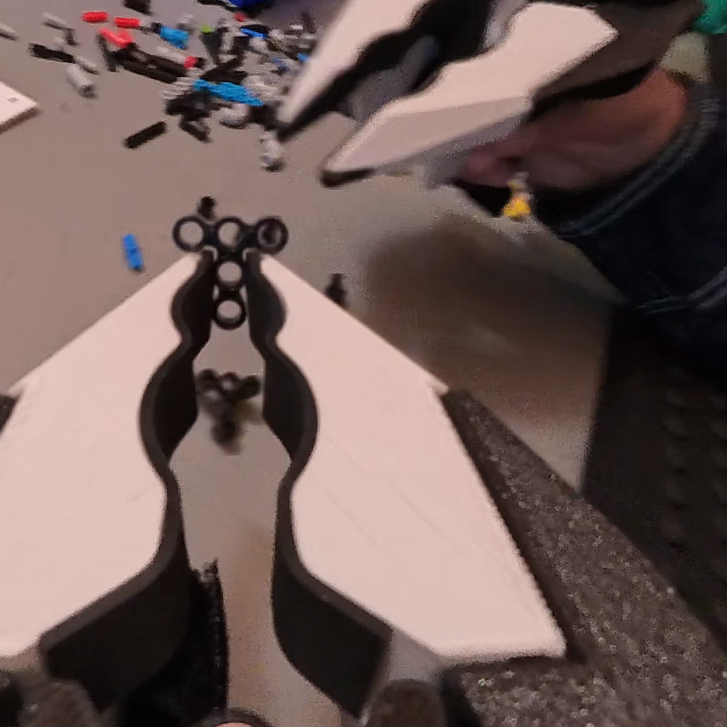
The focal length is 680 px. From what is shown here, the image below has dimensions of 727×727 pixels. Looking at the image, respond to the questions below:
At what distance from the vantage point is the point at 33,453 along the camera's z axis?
0.079 m

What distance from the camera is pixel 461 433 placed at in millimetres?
93

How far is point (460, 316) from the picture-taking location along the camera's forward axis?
1.146ft

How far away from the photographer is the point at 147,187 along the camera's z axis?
0.291m

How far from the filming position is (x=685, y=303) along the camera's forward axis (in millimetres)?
354

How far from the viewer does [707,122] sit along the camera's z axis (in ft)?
1.024

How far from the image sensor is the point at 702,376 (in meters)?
0.382

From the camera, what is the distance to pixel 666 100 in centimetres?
29.9

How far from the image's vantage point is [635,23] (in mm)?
227
